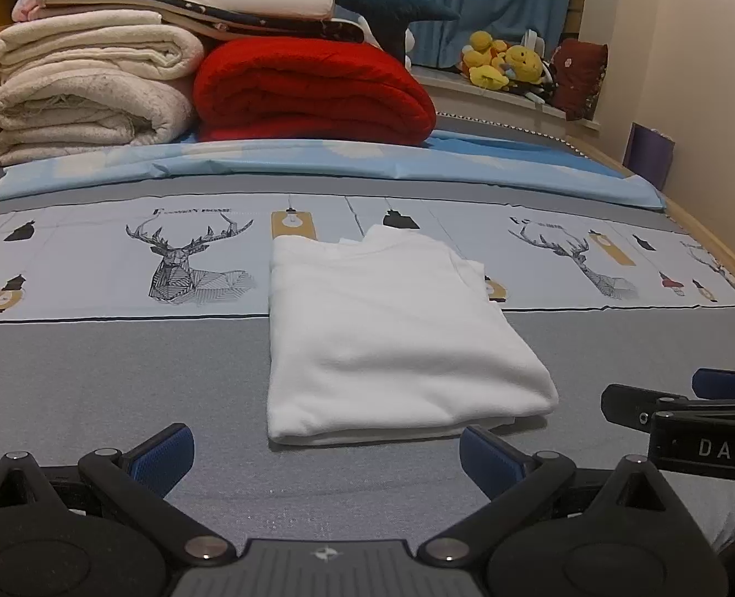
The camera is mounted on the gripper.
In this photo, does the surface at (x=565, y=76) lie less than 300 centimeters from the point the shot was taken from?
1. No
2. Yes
2.
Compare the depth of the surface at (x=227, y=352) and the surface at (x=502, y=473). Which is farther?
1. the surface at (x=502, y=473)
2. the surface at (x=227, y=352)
2.
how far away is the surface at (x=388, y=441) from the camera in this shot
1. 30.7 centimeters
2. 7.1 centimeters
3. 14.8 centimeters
1.
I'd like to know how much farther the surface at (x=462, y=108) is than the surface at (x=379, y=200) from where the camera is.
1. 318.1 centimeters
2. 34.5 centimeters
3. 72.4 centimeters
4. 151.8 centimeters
3.
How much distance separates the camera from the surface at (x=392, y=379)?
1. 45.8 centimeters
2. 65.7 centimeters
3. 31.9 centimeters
3.
